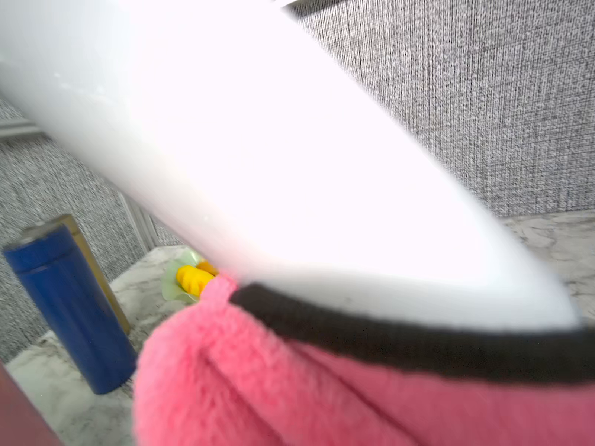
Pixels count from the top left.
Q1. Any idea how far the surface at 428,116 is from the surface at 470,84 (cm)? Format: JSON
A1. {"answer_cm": 7.6}

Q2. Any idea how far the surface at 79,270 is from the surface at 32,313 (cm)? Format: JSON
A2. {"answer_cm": 38.8}

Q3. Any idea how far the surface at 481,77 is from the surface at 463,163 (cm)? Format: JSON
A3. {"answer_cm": 13.9}

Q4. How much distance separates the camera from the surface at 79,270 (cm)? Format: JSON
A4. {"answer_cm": 28.7}

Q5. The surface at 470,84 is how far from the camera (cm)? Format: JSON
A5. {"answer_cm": 46.8}

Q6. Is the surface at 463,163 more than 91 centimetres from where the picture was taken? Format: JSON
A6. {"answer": false}

